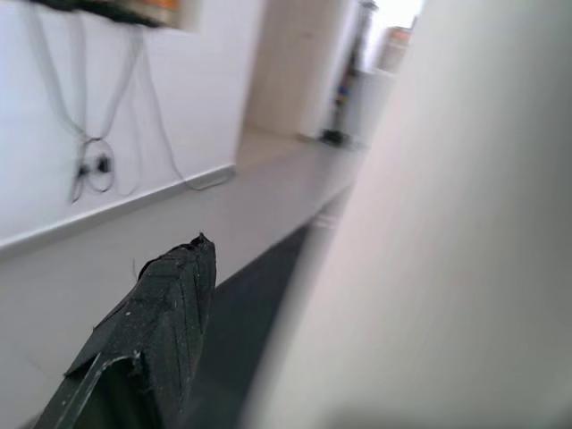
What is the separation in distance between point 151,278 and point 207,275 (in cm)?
2.2

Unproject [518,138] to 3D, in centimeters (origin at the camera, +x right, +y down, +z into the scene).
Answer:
(4.2, -1.3, 6.5)

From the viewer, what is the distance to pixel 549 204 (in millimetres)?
89

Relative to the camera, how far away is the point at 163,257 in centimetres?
9.1

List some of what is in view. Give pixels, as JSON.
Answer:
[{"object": "white leg", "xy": [429, 224]}]

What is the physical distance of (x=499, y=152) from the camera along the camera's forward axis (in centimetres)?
6.8

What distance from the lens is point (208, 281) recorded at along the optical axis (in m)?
0.100

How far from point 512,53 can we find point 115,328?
0.287 ft

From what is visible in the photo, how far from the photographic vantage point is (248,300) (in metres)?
0.342

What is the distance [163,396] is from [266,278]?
1.036ft

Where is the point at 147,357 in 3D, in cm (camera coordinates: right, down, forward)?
(-2.5, 2.6, 6.3)

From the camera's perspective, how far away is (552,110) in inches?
2.50

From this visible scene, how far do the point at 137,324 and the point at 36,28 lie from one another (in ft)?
3.956

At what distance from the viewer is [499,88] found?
65 millimetres

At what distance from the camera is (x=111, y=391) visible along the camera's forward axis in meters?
0.061
